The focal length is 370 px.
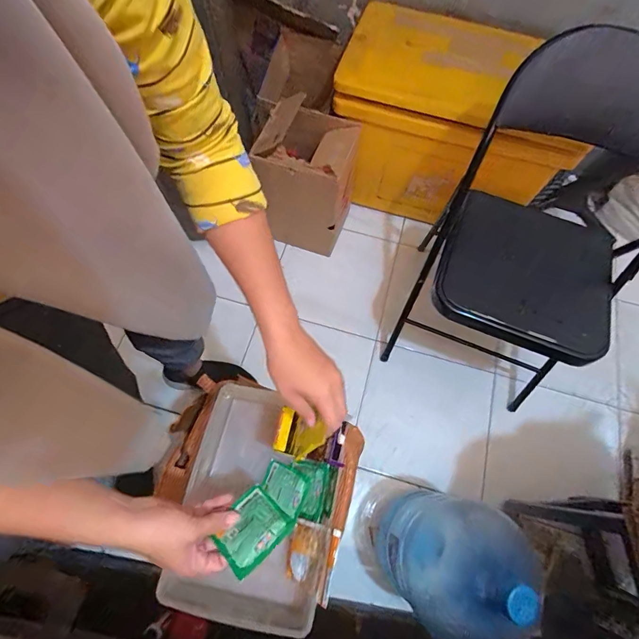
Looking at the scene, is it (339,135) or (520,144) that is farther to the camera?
(339,135)

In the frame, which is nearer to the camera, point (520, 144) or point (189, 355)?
point (189, 355)

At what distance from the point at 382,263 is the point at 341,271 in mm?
169

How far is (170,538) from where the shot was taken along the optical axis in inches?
14.05

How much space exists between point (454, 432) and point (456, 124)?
34.55 inches

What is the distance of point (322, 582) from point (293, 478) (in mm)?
135

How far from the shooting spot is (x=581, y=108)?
75.4 centimetres

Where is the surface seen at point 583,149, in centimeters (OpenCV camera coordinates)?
(66.8, -43.1, 94.0)

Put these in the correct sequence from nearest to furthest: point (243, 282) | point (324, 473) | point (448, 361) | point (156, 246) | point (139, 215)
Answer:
point (139, 215) → point (156, 246) → point (243, 282) → point (324, 473) → point (448, 361)

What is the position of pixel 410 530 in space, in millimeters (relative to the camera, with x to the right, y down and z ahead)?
(217, 505, 888)

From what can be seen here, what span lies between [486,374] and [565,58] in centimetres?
82.0

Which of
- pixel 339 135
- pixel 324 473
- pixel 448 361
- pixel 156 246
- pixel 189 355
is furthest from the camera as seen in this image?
pixel 448 361

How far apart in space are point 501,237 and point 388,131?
454mm

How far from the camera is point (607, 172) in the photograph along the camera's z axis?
1.32 meters

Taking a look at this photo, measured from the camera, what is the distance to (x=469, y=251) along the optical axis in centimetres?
111.4

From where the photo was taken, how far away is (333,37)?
3.835 ft

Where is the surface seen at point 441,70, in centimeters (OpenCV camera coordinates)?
(38.3, -78.4, 116.9)

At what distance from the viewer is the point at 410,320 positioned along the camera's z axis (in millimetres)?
1112

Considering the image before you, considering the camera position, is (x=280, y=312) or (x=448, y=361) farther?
(x=448, y=361)

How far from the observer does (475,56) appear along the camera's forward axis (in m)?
1.14

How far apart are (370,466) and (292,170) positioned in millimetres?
883

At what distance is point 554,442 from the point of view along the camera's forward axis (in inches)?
44.65

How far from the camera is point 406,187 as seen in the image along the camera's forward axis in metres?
1.28
